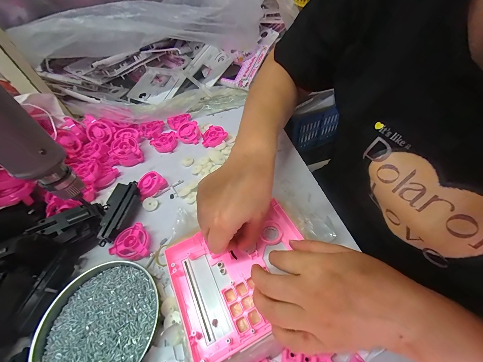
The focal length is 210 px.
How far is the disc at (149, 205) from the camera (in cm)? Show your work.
Endpoints: (142, 204), (158, 204)
Physical span ≈ 2.8 cm
Span in the image = 158 - 142 = 16 px
Distance = focal length × physical span / span in the image = 210 × 2.8 / 16 = 36.8 cm
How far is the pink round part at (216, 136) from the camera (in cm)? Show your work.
Endpoints: (202, 136), (227, 136)
Physical span ≈ 5.4 cm
Span in the image = 227 - 202 = 25 px
Distance = focal length × physical span / span in the image = 210 × 5.4 / 25 = 45.4 cm
